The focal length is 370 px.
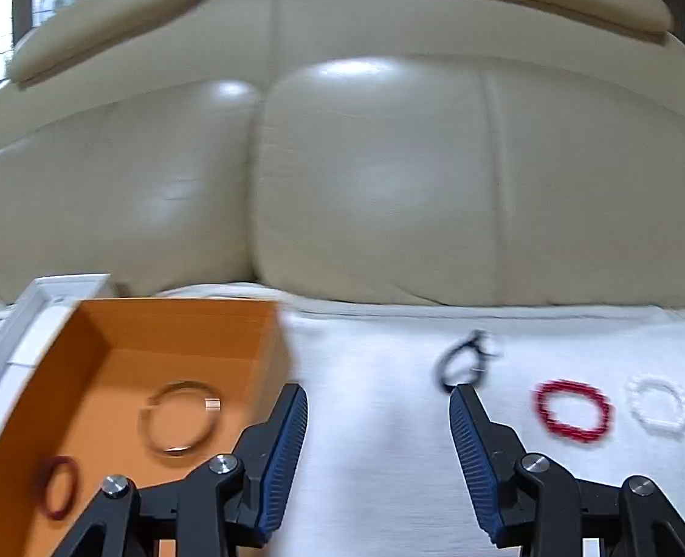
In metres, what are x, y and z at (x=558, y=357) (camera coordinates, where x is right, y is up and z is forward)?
(0.182, -0.065, 0.273)

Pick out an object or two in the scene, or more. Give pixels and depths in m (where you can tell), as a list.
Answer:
- orange box [41,427]
- white cloth [375,488]: 0.199 m
- white beaded bracelet [656,404]
- thin metal bangle [179,418]
- red beaded bracelet [572,406]
- dark red ring-shaped bracelet [58,487]

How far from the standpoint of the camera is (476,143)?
12.26 inches

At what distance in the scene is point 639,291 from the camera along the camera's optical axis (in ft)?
0.999

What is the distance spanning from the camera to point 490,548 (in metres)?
0.156

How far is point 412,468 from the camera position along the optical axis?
207 mm

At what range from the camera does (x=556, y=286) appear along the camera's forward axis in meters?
0.311

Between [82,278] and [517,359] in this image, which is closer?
[517,359]

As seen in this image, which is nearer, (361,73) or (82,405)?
(82,405)

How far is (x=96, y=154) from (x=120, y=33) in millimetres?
249

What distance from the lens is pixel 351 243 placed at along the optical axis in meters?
0.343

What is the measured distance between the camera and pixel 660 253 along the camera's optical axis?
293 mm

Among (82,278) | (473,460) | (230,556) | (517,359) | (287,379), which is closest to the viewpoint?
(230,556)

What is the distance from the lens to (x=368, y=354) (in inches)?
11.64

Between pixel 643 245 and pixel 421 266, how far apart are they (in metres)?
0.243

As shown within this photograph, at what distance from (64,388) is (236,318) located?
17.2 centimetres

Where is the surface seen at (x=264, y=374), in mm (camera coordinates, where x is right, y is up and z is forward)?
(-45, -54, 208)

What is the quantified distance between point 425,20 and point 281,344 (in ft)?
1.407
